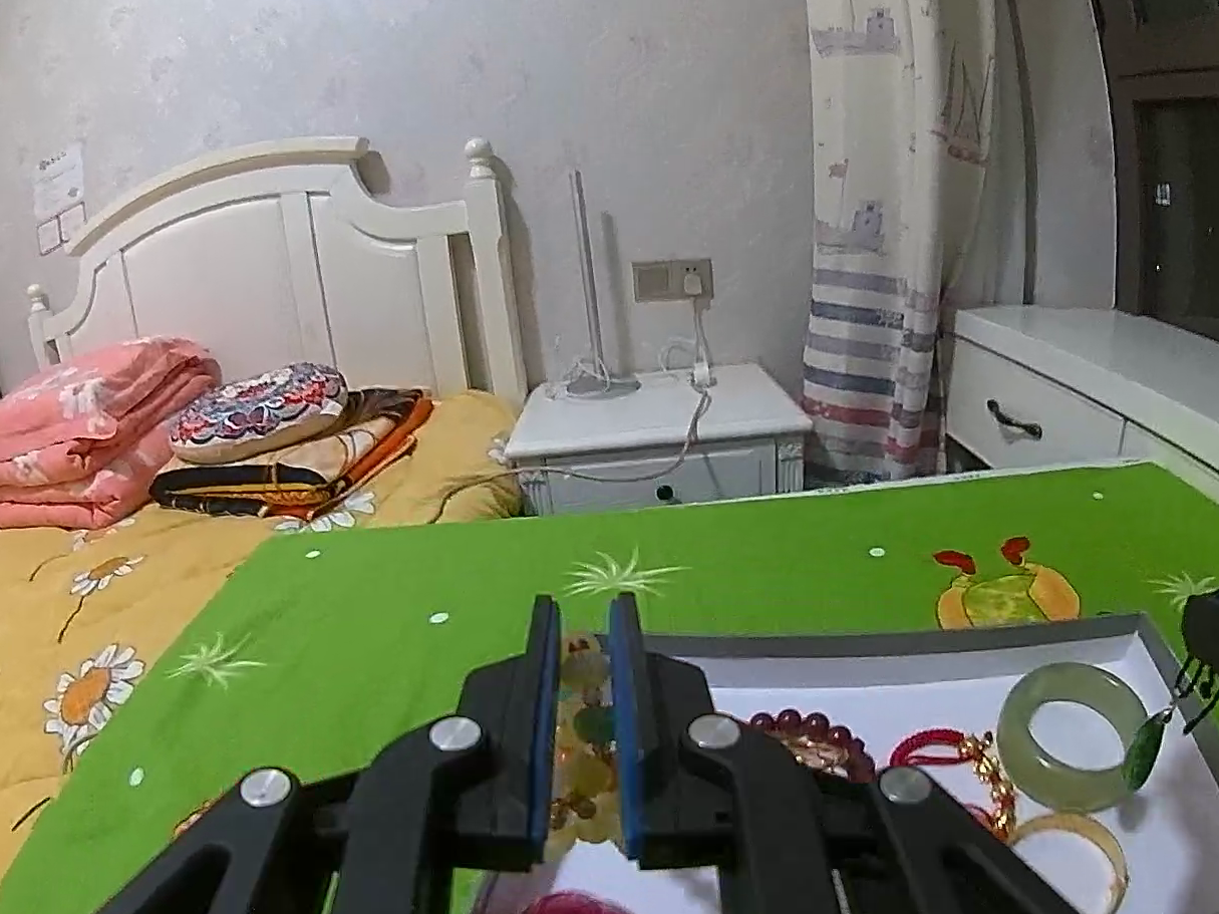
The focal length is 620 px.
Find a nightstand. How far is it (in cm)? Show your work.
Location: (746, 447)
Edges: (507, 456), (811, 423)
Size in pixels = √((811 - 507)² + (456 - 423)²) = 306 px
Physical size ≈ 52.3 cm
Distance = focal length · physical size / size in pixels = 620 · 52.3 / 306 = 106.0 cm
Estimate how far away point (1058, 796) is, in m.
0.161
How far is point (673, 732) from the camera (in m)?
0.085
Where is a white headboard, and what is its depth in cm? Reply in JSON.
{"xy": [262, 253], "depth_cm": 127.7}
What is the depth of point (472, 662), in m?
0.316
